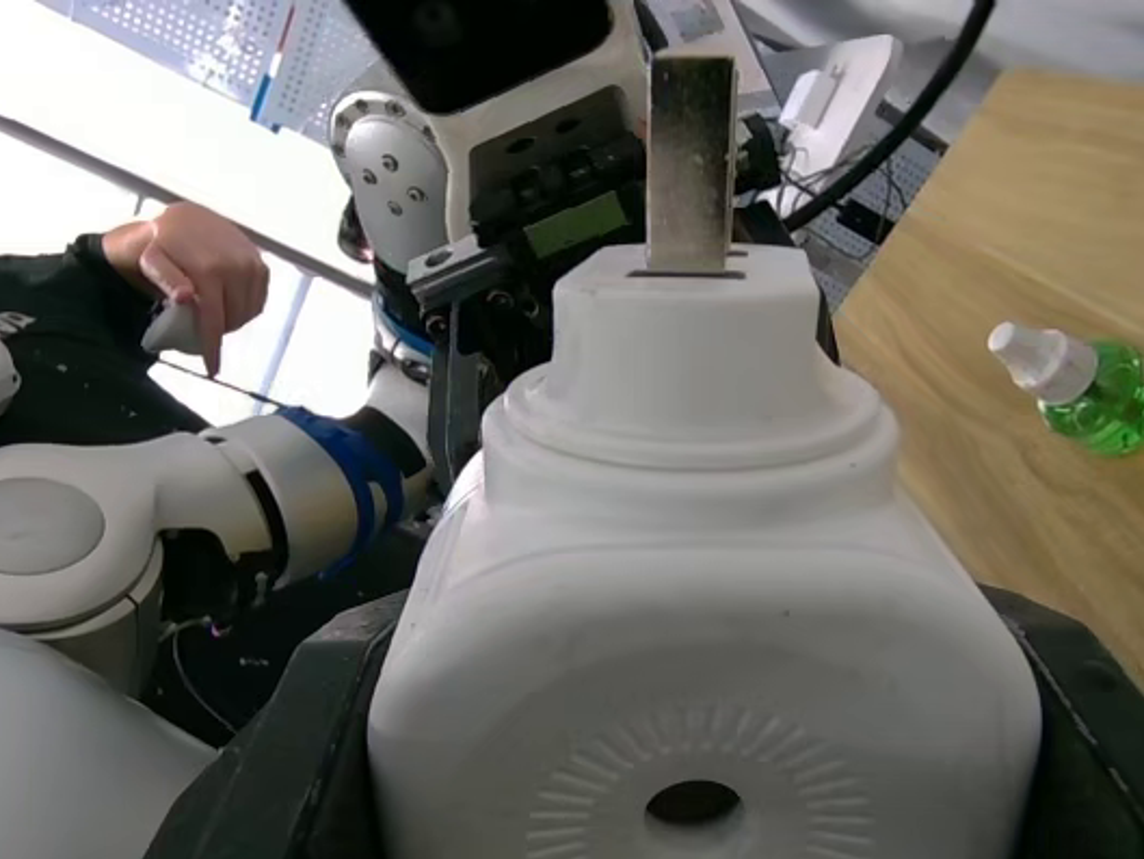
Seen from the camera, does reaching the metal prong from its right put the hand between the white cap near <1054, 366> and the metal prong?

yes

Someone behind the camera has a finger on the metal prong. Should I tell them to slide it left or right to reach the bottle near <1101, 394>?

right

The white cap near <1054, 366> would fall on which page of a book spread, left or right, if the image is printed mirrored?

left

